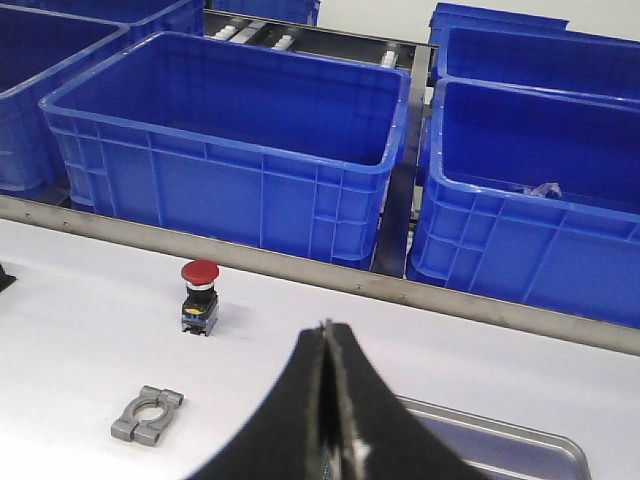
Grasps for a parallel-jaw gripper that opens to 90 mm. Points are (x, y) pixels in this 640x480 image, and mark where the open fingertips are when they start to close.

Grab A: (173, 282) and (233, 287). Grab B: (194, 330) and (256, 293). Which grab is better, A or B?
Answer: A

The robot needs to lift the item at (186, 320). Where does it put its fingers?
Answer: [[171, 294], [229, 292]]

